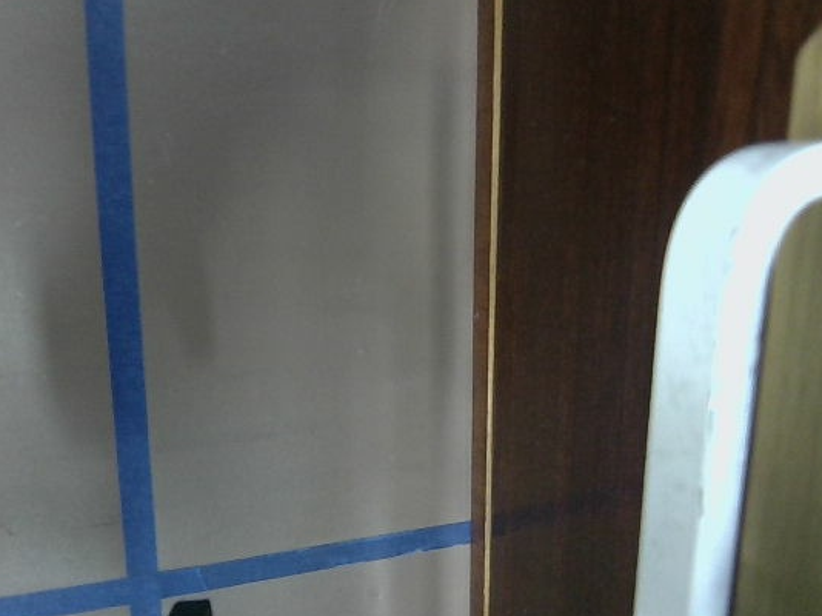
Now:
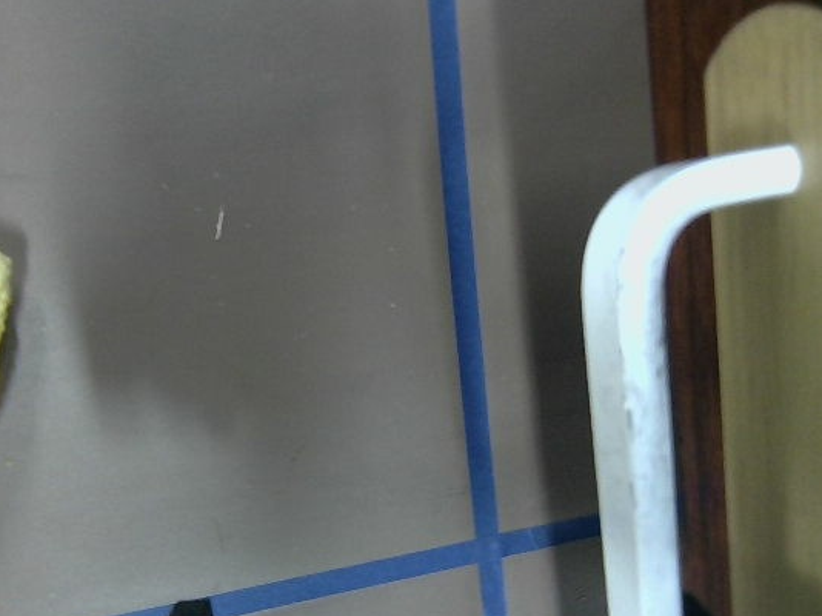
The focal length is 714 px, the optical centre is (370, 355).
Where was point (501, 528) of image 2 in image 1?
[161, 566]
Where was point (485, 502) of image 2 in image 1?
[141, 536]
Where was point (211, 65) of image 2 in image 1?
out of view
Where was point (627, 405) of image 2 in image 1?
moved
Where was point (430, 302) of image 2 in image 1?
[72, 296]
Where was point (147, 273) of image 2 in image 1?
out of view
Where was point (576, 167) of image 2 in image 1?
[274, 153]
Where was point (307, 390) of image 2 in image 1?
out of view
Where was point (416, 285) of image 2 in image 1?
[53, 274]
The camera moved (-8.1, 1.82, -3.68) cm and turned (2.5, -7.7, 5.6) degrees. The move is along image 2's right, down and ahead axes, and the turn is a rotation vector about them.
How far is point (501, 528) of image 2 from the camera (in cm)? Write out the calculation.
Same point in image 1: (161, 566)
Lens distortion: small
With the camera's turn undone = (161, 566) rotated by (-2.5, 7.7, -5.6) degrees = (282, 609)
Disparity in x = 282 − 501 = -219 px
Pixels from centre = 282 − 370 = -88 px
Depth = (focal length × move right − pixels from centre × move ahead) ÷ disparity = (714 × (-8.1) − (-88) × (-3.68)) ÷ (-219) = (-5783.4 − 323.84) ÷ (-219) = -6107.24 ÷ (-219) = 27.9 cm
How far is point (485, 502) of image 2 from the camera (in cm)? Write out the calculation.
Same point in image 1: (141, 536)
Lens distortion: small
With the camera's turn undone = (141, 536) rotated by (-2.5, 7.7, -5.6) degrees = (260, 580)
Disparity in x = 260 − 485 = -225 px
Pixels from centre = 260 − 370 = -110 px
Depth = (focal length × move right − pixels from centre × move ahead) ÷ disparity = (714 × (-8.1) − (-110) × (-3.68)) ÷ (-225) = (-5783.4 − 404.8) ÷ (-225) = -6188.2 ÷ (-225) = 27.5 cm
